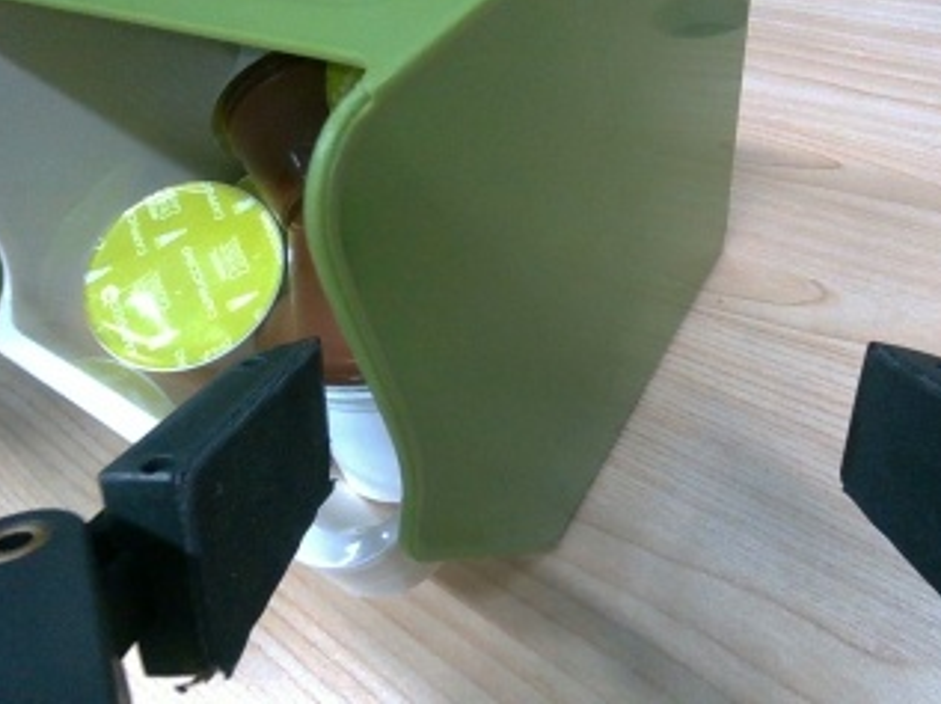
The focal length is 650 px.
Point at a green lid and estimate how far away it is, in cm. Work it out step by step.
Location: (182, 277)
Endpoints: (95, 336), (271, 219)
Span in pixels = √((271 − 95)² + (336 − 219)²) = 211 px
Real span ≈ 5.3 cm
Depth = focal length × real span ÷ span in pixels = 650 × 5.3 ÷ 211 = 16.3 cm
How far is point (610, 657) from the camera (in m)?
0.146
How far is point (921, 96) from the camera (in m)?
0.251
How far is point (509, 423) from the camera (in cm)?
11.3
